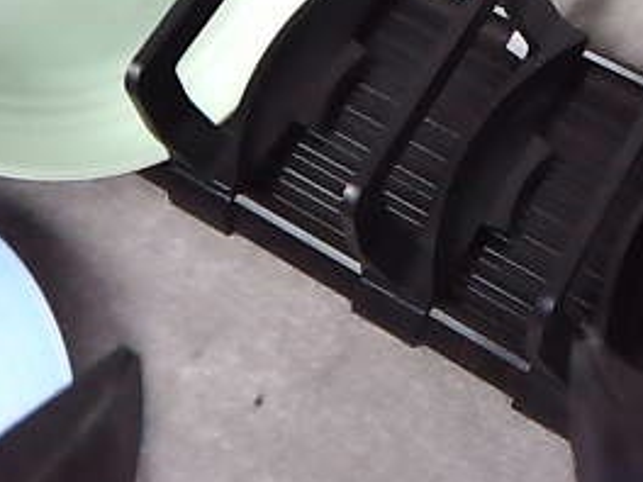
The camera is separated from the rack located at column 576, row 171 by 35 centimeters.
In this image, the depth of the spot at pixel column 510, row 154 is roughly 35 centimeters.
From the lens, the spot at pixel column 619, row 122 is about 36 centimeters away.
The distance from the camera to the spot at pixel column 556, row 276 is 27 centimeters.
The distance between the lens and the spot at pixel column 327, row 227 is 35 centimeters.
